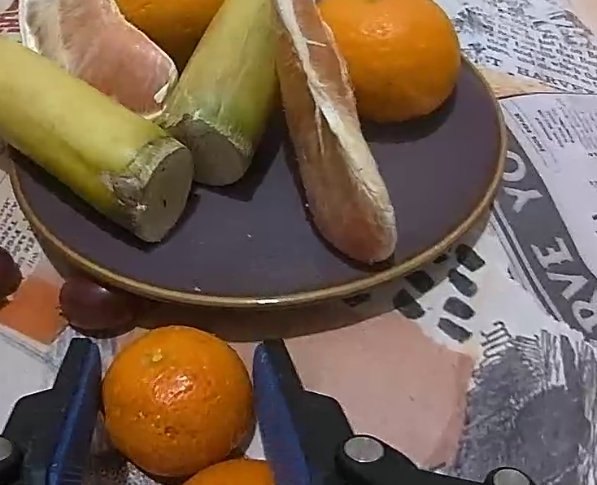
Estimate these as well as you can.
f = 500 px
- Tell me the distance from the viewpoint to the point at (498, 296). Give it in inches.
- Around 6.0 inches.
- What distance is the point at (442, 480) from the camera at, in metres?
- Around 0.079 metres.
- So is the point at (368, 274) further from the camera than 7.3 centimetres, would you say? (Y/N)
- Y
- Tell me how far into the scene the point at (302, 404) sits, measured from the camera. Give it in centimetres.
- It's 9.5 centimetres away.
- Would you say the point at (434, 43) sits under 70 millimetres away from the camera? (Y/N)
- N
